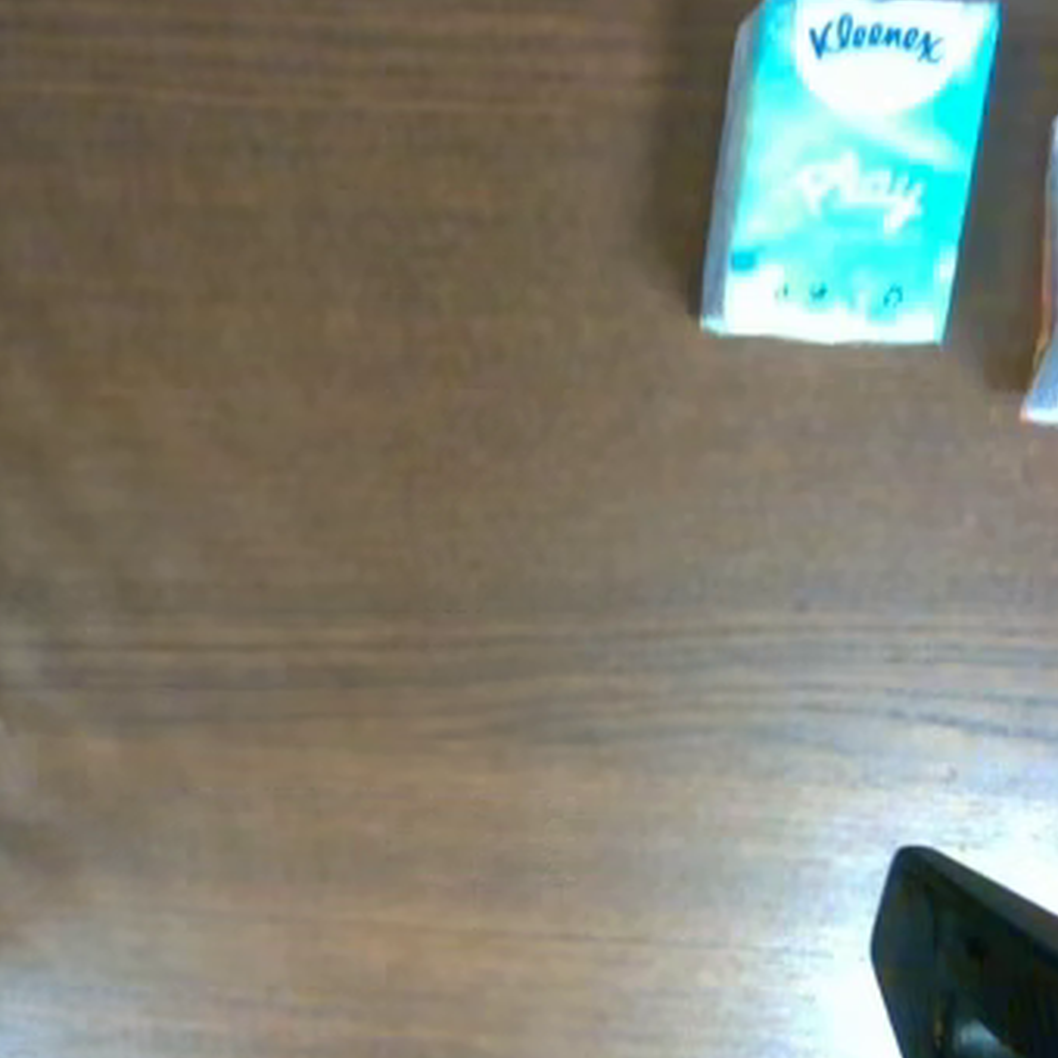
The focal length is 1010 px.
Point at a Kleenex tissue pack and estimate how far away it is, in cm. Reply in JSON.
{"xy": [860, 66], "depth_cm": 22.6}
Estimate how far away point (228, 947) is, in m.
0.310
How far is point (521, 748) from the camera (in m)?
0.291
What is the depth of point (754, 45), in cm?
23.5
